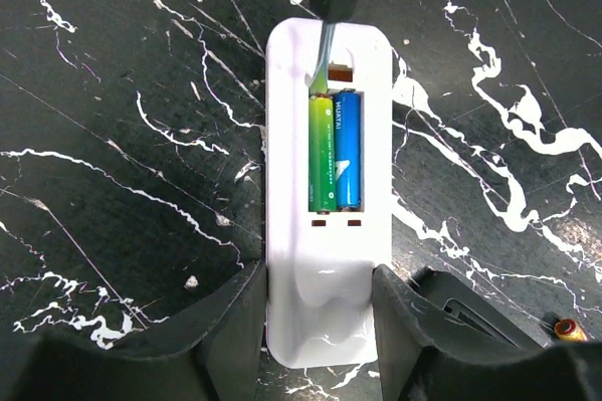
Looking from the bottom of the picture upward, is the blue battery near (347,103) seen later than the green battery near (323,201)?
yes
A scan reads the image's pixels row by row starting from the bottom. Which does it reach first, the blue battery near (347,103) or the green battery near (323,201)?
the green battery
